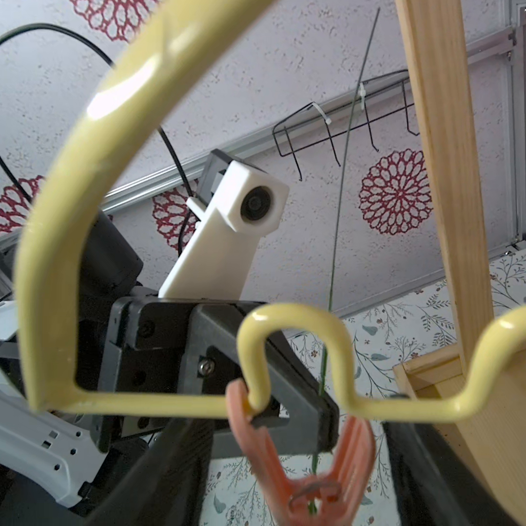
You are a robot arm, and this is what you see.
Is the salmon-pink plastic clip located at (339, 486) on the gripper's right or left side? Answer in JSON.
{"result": "right"}
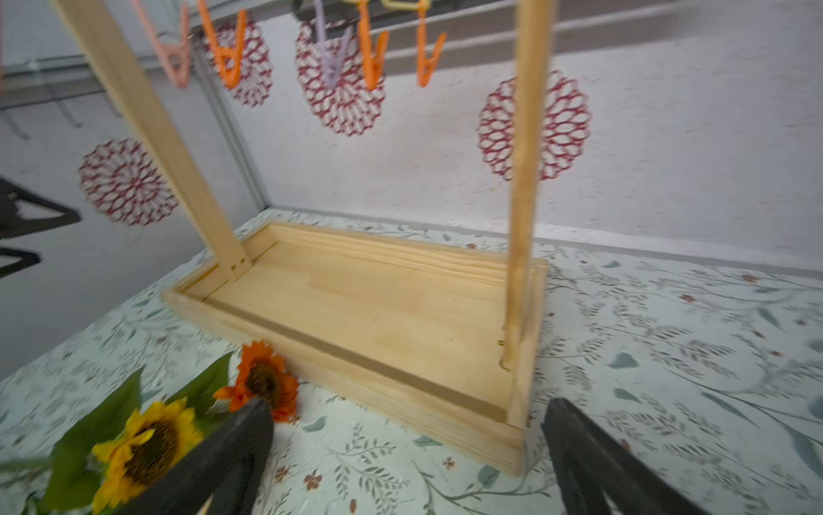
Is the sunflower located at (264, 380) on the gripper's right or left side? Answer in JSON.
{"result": "left"}
